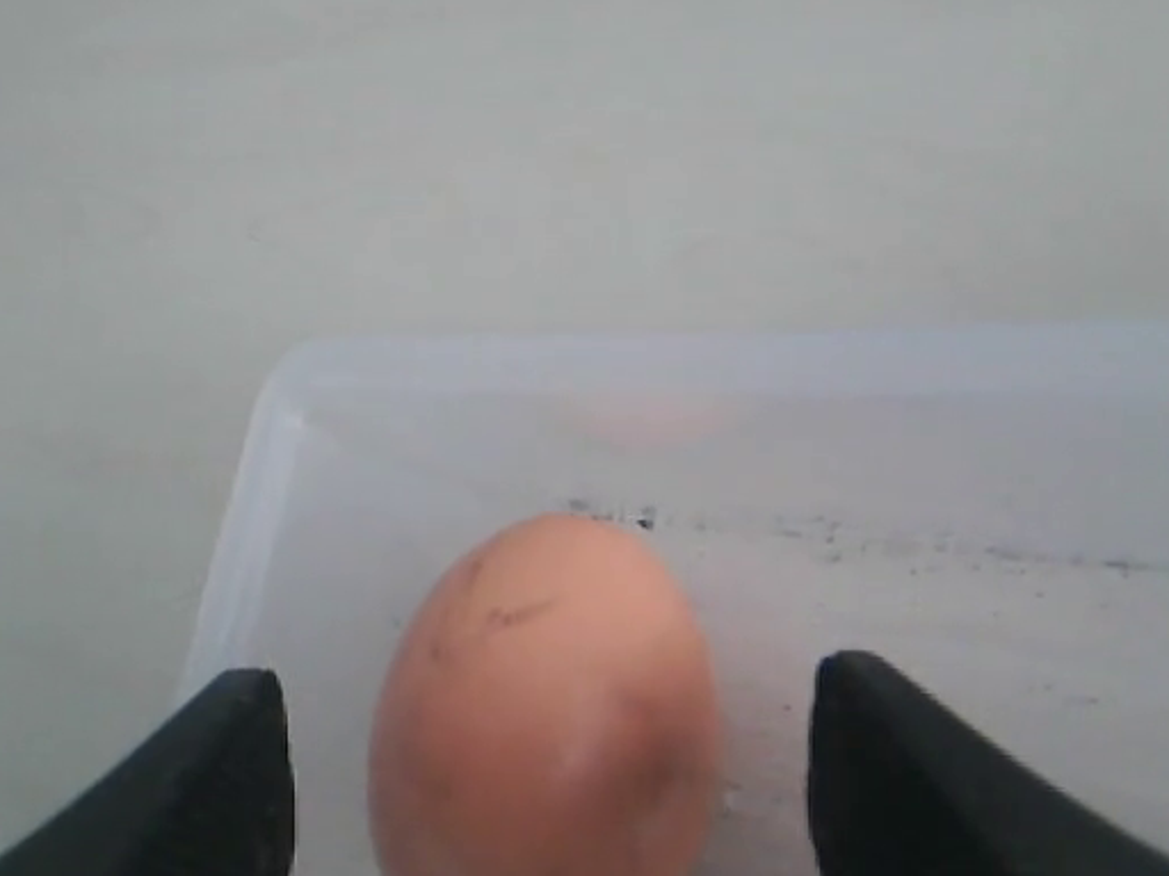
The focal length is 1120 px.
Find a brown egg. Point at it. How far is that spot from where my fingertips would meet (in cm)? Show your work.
Where the fingertips would meet: at (547, 748), depth: about 12.0 cm
Brown egg: at (539, 758), depth: about 12.2 cm
Ahead = object depth - fingertip depth = 12.2 - 12.0 = 0.2 cm
Right of the fingertips: about -0.1 cm
Down from the fingertips: about 0.1 cm
Total distance = sqrt(ahead^2 + right^2 + down^2) = sqrt(0.2^2 + (-0.1)^2 + 0.1^2) = 0.2 cm
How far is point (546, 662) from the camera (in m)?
0.12
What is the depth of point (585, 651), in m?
0.12
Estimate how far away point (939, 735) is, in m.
0.10
